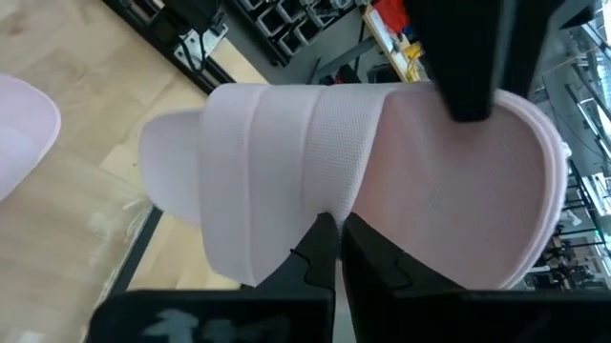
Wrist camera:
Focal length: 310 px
<question>Of the point at [142, 271] and the point at [213, 169], which has the smaller depth?</question>
<answer>The point at [213, 169]</answer>
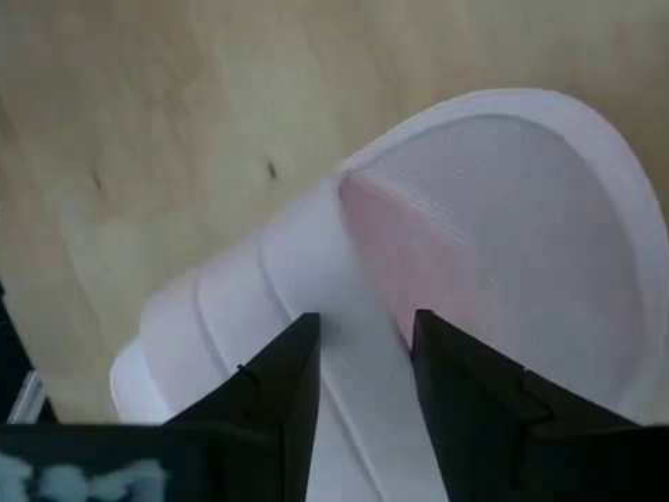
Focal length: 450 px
<question>Of the point at [305, 144] and the point at [544, 75], which has the smaller depth?</question>
<answer>The point at [544, 75]</answer>
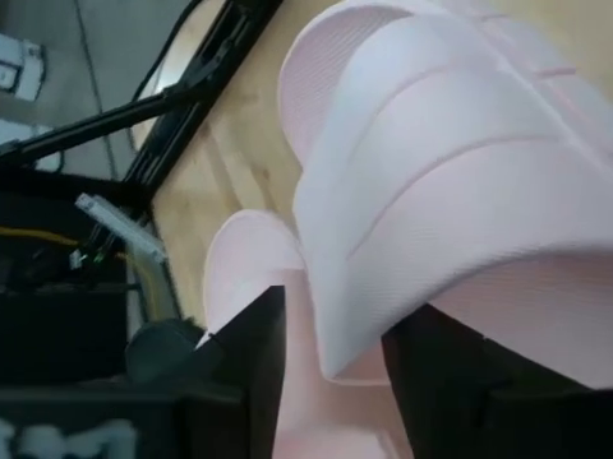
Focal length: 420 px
<question>Of the point at [188, 205] and the point at [9, 26], which has the smaller depth?</question>
<answer>The point at [188, 205]</answer>
